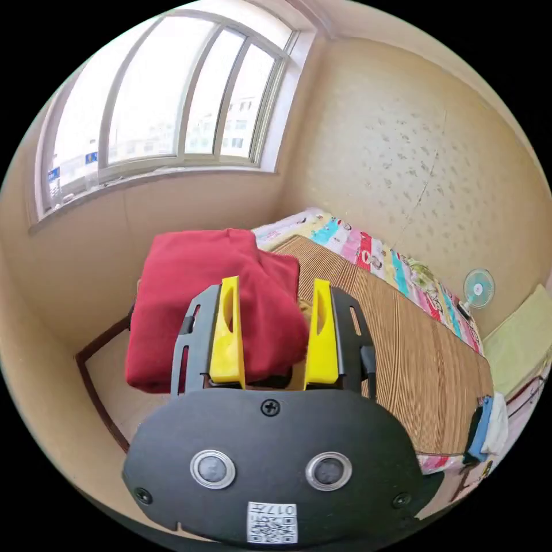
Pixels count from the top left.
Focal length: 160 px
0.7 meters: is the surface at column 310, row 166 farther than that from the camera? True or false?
True.
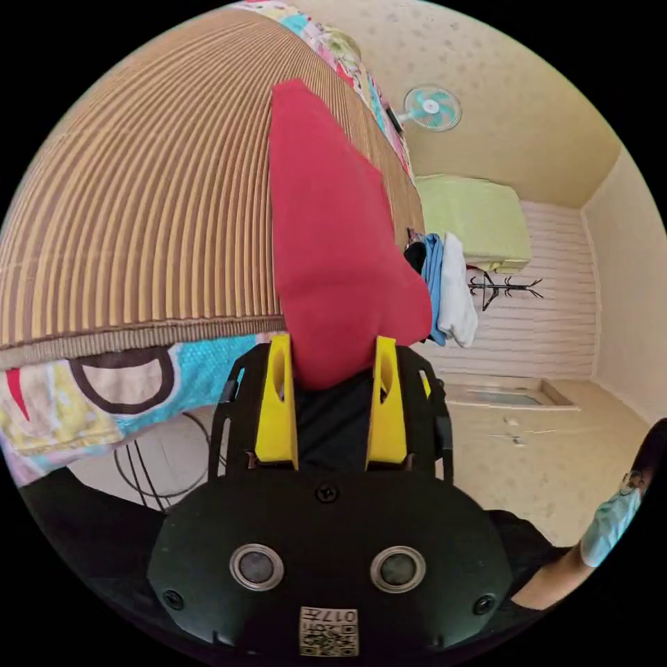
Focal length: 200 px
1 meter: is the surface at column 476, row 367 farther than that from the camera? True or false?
True.
